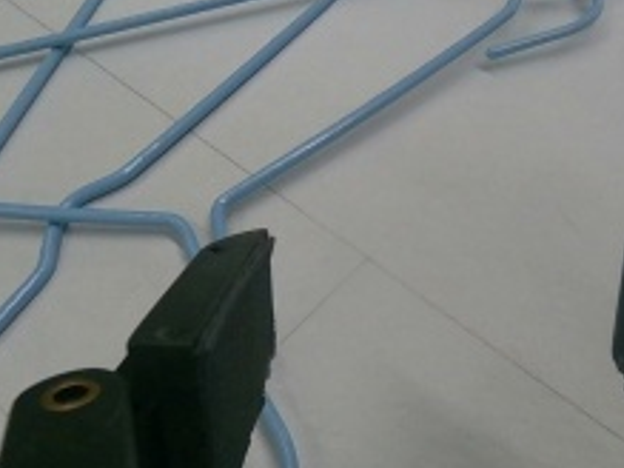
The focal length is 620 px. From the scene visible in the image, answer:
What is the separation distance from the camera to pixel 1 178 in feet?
0.686

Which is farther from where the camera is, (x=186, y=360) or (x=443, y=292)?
(x=443, y=292)

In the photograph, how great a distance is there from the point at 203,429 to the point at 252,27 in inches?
7.86

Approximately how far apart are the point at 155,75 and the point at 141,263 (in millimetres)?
81

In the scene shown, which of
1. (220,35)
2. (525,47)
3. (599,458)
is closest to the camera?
(599,458)

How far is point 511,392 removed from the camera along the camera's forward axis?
5.83 inches

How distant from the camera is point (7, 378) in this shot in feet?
0.547

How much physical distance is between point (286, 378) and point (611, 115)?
13.7cm

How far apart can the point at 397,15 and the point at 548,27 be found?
2.28 inches

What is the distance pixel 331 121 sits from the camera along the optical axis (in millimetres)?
209

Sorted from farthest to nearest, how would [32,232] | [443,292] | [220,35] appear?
[220,35] → [32,232] → [443,292]

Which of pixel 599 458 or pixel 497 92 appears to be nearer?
pixel 599 458

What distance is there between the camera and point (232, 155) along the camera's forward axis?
20.5cm

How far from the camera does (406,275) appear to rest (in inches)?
6.73

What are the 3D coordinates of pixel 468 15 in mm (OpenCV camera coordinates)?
(61, -84, 235)

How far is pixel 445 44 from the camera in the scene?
0.744 feet

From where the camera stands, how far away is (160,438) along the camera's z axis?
72 mm

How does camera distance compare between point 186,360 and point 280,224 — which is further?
point 280,224

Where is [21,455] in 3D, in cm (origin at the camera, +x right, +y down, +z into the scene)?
(-2.7, 2.1, 6.0)

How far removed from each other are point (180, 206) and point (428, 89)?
0.093m

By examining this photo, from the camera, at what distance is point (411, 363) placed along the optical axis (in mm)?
156

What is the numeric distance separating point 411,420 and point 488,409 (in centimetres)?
1.9

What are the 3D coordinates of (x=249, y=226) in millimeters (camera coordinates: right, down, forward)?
(-18, -2, 187)
